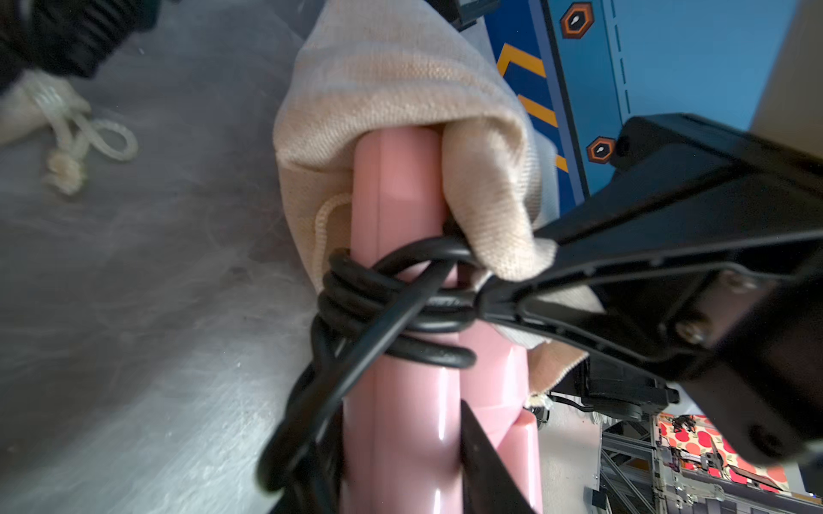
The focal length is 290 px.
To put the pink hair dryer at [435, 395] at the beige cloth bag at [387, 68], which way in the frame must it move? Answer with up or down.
Up.
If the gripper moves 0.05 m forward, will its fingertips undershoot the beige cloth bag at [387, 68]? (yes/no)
No.
